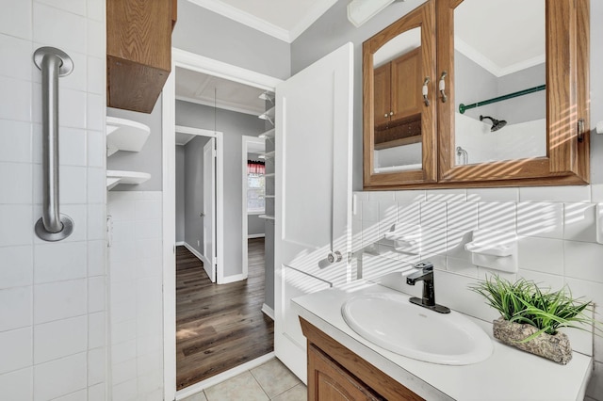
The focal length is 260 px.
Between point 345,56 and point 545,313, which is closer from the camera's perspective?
point 545,313

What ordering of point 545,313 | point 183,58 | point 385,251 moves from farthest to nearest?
point 183,58, point 385,251, point 545,313

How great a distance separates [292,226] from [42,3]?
56.9 inches

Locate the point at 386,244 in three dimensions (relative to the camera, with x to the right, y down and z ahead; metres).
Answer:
(0.43, 0.22, 1.32)

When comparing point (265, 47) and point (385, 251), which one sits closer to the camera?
point (385, 251)

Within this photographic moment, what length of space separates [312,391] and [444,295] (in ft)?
2.17

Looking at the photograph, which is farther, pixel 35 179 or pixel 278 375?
pixel 278 375

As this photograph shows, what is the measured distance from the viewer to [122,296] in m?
1.43

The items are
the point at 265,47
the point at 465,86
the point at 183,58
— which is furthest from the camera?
the point at 265,47

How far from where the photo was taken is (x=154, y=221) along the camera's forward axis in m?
1.52

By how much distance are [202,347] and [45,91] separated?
2010 millimetres

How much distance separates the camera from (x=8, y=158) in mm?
698

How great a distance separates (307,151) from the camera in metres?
1.64

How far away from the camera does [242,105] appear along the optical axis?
359 cm

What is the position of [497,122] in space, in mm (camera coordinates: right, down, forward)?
(721, -285, 956)

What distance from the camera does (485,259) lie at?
37.1 inches

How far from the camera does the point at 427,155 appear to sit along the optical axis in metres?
1.14

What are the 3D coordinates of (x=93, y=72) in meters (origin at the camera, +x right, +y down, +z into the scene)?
(-0.64, -0.39, 0.80)

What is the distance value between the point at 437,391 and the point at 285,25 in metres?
2.25

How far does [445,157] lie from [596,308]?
25.3 inches

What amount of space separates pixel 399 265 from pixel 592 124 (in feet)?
2.70

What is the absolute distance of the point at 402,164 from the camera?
1254 mm

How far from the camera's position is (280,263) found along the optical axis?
1.93 metres
